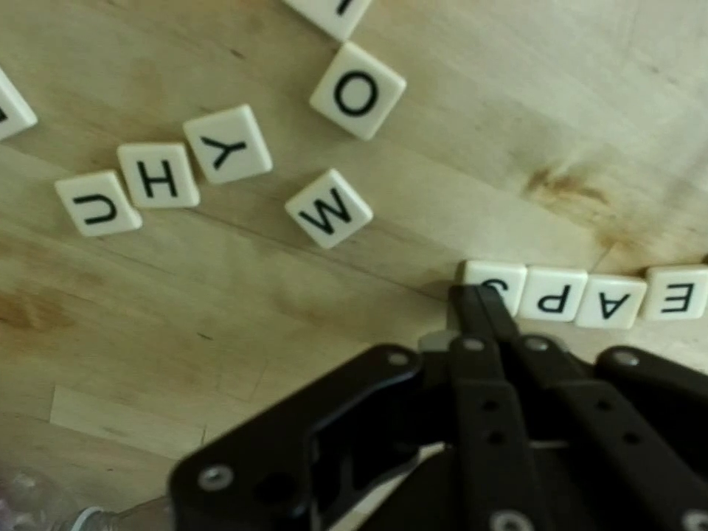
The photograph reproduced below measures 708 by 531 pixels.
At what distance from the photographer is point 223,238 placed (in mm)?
168

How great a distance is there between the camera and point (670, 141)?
0.14 m

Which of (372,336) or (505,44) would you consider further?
(372,336)

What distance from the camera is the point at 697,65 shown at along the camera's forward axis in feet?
0.43

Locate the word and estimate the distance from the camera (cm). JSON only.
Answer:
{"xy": [609, 302], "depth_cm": 16.6}

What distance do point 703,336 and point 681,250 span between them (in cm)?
3.8

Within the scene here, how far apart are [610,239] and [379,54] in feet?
0.28

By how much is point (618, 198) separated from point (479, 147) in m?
0.04

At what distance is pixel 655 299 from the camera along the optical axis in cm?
16.5

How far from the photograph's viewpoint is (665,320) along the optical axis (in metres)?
0.17

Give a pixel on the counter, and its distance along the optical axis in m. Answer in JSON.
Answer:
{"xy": [192, 295], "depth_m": 0.181}

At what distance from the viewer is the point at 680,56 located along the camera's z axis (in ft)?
0.43

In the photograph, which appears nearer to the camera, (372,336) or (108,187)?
(108,187)

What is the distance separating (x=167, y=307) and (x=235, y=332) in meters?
0.02

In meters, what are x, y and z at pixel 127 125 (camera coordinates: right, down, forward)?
(-0.062, -0.038, 0.150)

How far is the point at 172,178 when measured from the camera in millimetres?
153

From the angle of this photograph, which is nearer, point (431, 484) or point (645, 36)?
point (431, 484)

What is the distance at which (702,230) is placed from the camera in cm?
15.5

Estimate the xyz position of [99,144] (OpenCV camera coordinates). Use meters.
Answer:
(-0.071, -0.034, 0.154)
